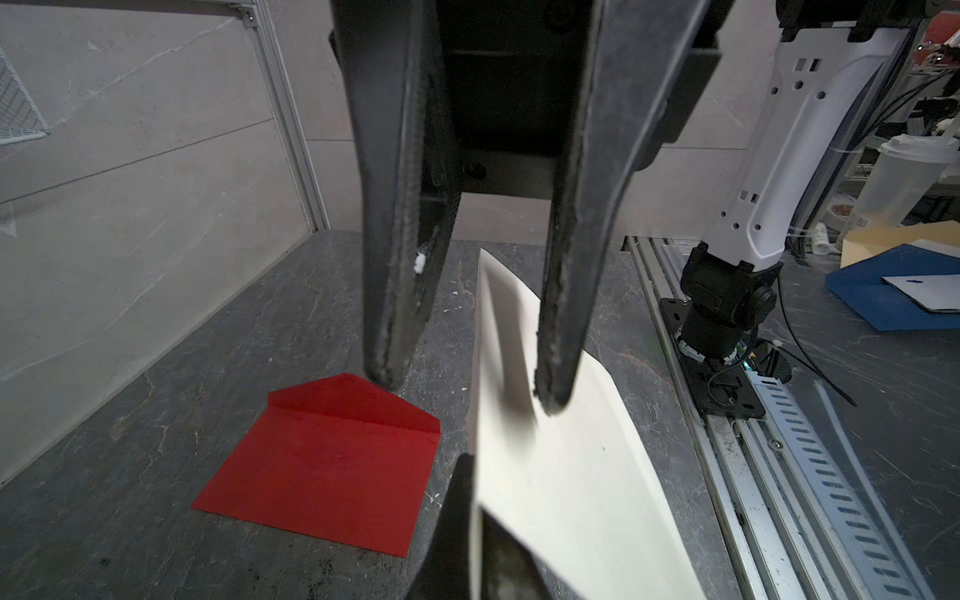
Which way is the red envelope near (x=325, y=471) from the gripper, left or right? left
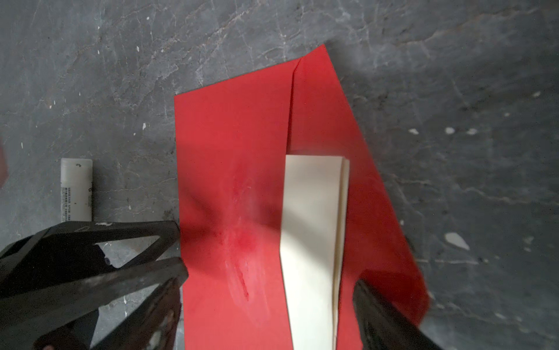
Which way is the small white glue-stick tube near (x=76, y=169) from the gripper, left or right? left
